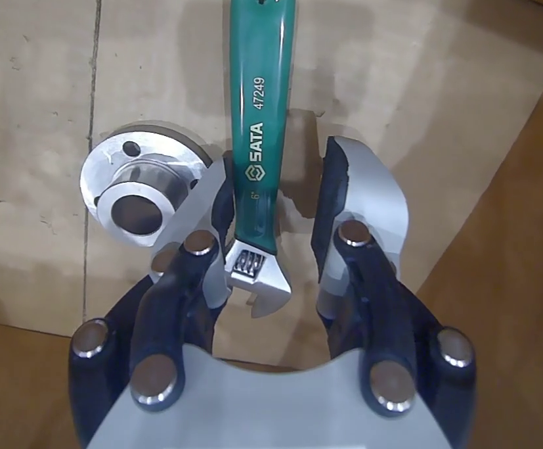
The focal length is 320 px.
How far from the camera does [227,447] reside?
57mm

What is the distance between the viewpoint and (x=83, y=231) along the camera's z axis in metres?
0.149

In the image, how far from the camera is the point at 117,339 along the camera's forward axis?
0.076m

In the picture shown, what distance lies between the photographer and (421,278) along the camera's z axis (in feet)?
0.567

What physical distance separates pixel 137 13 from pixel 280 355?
0.637 feet

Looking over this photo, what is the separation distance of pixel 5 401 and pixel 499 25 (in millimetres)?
269

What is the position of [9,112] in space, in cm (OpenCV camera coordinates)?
(-10.1, -4.2, 11.4)

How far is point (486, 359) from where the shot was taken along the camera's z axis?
0.133 meters

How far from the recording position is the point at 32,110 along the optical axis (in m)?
0.114

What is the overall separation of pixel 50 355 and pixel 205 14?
191 millimetres

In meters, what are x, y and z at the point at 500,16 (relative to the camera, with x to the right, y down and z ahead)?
(0.084, -0.074, 0.097)

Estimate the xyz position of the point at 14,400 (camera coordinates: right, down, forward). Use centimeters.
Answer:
(-12.3, 8.4, 16.2)

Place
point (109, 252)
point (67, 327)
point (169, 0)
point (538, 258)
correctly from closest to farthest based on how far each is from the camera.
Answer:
1. point (169, 0)
2. point (538, 258)
3. point (109, 252)
4. point (67, 327)

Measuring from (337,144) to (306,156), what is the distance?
2.1cm

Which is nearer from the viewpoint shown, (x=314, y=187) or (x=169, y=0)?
(x=169, y=0)

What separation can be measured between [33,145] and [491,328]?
20.0cm

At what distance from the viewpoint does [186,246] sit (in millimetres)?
89

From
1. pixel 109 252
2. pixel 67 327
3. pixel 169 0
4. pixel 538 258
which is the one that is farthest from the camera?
pixel 67 327

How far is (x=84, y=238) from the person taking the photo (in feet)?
0.496

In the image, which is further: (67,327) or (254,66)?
(67,327)

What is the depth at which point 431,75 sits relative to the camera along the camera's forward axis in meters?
0.109

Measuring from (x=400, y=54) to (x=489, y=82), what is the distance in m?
0.040

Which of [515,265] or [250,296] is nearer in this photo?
[515,265]
